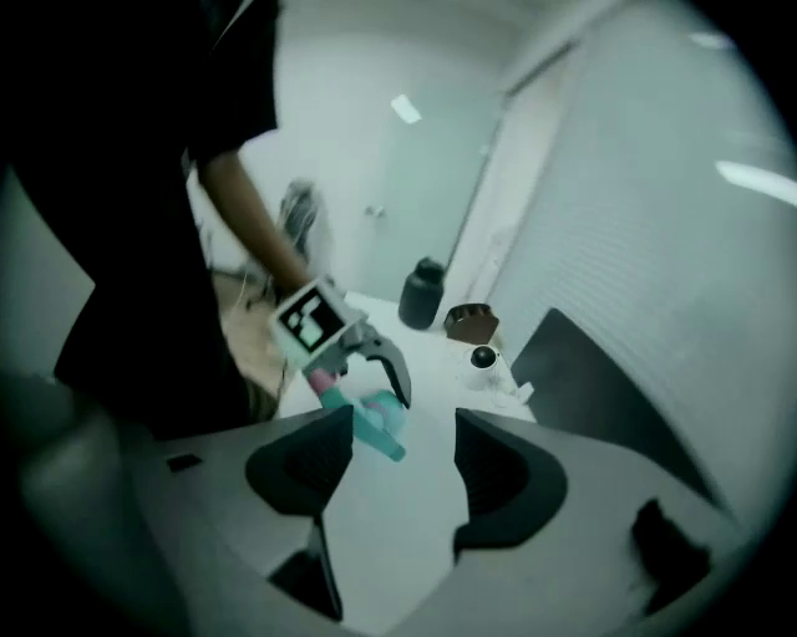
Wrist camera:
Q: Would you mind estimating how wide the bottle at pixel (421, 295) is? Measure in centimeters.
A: 12.5cm
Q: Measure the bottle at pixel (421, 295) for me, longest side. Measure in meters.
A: That's around 0.224m.
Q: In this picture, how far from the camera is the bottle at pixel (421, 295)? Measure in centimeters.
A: Estimated at 58.7cm.
